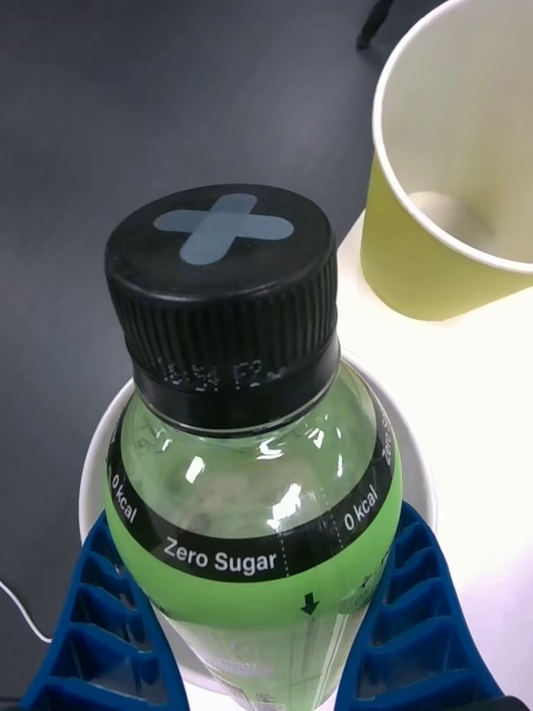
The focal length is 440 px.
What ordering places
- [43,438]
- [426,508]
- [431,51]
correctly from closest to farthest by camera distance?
[426,508], [431,51], [43,438]

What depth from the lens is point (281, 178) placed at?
134.7cm

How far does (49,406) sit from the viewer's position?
1.264m

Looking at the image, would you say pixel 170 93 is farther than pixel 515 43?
Yes

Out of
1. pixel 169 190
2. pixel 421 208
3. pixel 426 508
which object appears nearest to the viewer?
pixel 426 508

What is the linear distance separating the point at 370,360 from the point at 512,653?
1.070 feet

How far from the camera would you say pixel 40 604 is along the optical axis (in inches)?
46.53

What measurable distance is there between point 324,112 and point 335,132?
0.078 metres

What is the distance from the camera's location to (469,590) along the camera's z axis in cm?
44.5

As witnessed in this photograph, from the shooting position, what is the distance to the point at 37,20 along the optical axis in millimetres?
1469

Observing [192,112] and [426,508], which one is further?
[192,112]

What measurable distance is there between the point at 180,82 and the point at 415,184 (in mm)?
1240

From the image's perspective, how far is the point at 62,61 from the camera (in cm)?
144.1

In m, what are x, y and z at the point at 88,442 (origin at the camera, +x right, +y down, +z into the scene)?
(-0.504, 0.242, 1.242)

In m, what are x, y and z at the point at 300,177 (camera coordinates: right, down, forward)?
(0.110, -0.558, 1.345)

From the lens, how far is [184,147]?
1376 millimetres

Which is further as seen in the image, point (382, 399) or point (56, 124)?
point (56, 124)

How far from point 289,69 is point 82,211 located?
2.644 ft

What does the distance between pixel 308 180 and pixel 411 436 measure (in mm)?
1241

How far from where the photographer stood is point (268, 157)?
1359mm

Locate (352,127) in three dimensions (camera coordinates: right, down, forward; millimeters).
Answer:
(276, -725, 1364)

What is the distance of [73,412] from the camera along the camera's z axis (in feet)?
4.127

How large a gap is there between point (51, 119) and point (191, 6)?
60.5cm
